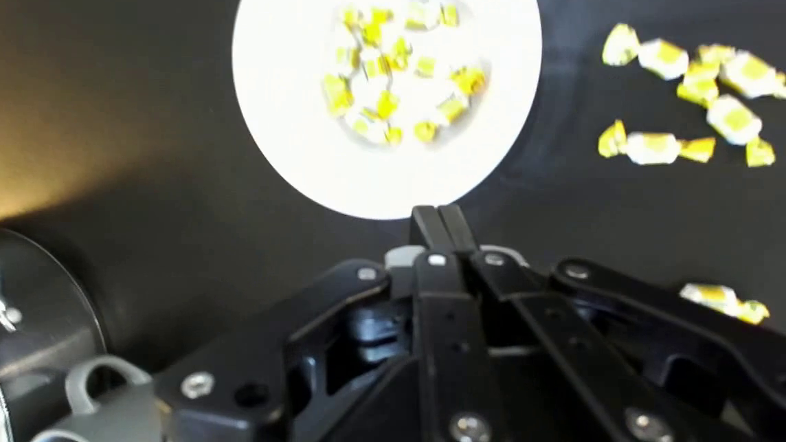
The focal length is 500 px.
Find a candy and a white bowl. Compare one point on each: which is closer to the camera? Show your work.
Candy: pixel (732, 119), depth ≈ 27.1 cm
White bowl: pixel (360, 178), depth ≈ 30.8 cm
Depths: 27.1 < 30.8
Closer: candy
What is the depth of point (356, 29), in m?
0.317
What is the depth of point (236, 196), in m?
0.389
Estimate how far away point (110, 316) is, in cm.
45.1
